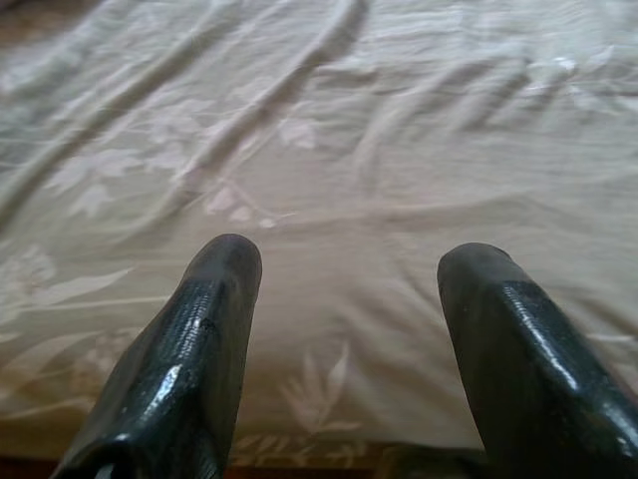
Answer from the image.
| the point at (242, 102) camera range | 13.9 in |
| camera depth of the point at (188, 311) | 2.6 in |
| camera depth of the point at (37, 145) | 13.5 in |
| the point at (372, 390) camera distance | 10.4 in |
